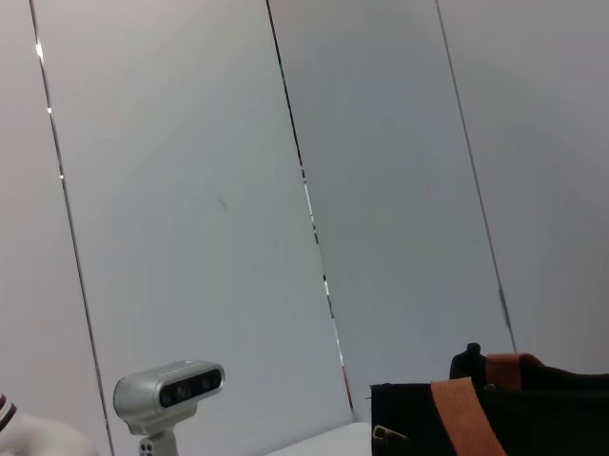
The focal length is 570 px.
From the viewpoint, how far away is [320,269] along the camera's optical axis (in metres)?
1.020

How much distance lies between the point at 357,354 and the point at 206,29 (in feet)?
1.997

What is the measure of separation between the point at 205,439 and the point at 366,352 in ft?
0.946

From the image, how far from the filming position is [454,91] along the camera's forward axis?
719 millimetres

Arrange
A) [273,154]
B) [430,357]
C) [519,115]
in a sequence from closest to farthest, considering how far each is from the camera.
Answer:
[519,115] → [430,357] → [273,154]

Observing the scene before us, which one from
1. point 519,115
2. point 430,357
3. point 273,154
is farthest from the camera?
point 273,154

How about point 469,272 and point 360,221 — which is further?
point 360,221

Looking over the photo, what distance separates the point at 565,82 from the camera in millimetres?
594

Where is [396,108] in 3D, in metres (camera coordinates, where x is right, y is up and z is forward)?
(0.119, 0.171, 0.810)

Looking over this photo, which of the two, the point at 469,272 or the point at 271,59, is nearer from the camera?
the point at 469,272

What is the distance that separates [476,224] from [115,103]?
0.579 meters

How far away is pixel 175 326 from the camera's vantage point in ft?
2.963

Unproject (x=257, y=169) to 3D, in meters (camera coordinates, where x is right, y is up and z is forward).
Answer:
(-0.093, 0.105, 0.995)

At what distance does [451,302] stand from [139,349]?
1.531ft

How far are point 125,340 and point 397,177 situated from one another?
1.547ft

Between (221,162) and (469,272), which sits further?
(221,162)

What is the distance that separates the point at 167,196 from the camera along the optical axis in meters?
0.924

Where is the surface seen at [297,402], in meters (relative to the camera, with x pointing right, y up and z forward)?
(-0.023, -0.291, 0.973)

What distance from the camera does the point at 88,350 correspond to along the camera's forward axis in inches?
33.34

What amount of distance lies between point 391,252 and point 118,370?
44.2 centimetres

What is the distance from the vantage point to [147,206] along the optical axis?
2.981 ft

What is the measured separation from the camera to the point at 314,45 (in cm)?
95.1

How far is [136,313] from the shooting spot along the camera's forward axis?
88.1 centimetres
